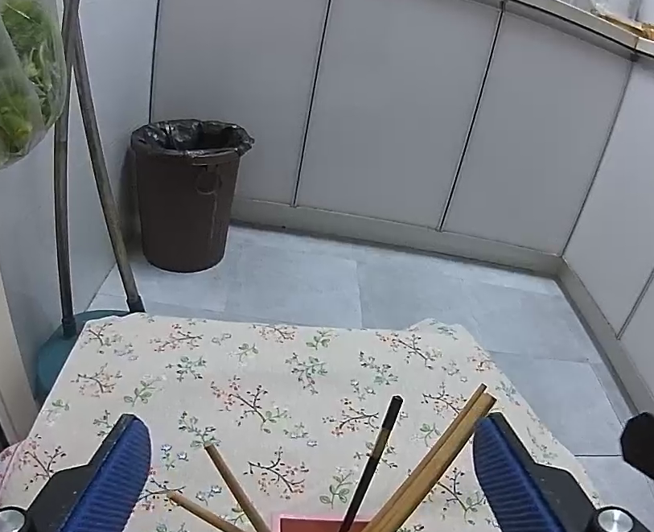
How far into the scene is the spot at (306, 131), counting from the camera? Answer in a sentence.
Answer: The camera depth at the spot at (306, 131) is 121.9 centimeters.
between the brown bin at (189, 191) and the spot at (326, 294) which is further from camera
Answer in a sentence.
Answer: Checking the brown bin at (189, 191) against the spot at (326, 294), the farther from the camera turns out to be the spot at (326, 294).
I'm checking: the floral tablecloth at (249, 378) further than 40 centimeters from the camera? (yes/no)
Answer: Yes.
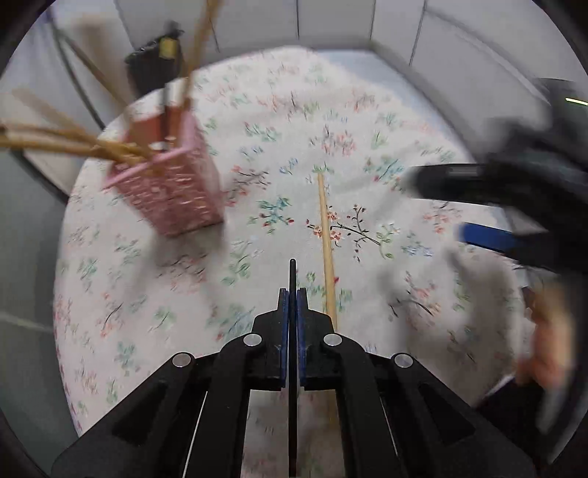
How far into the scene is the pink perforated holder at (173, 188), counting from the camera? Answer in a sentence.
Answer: The camera depth at the pink perforated holder at (173, 188) is 15.5 centimeters.
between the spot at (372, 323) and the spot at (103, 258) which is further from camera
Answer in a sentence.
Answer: Checking the spot at (372, 323) against the spot at (103, 258), the farther from the camera turns out to be the spot at (103, 258).
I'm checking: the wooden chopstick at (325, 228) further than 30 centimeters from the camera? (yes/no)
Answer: No.
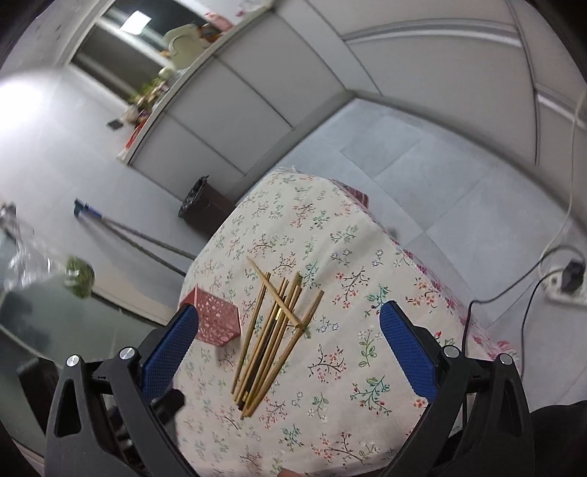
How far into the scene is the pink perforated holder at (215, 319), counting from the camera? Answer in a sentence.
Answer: The camera depth at the pink perforated holder at (215, 319) is 37.5 centimeters.
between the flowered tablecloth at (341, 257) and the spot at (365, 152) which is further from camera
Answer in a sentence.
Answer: Checking the flowered tablecloth at (341, 257) against the spot at (365, 152), the farther from the camera turns out to be the spot at (365, 152).
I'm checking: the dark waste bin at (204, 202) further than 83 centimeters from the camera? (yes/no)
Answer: Yes.
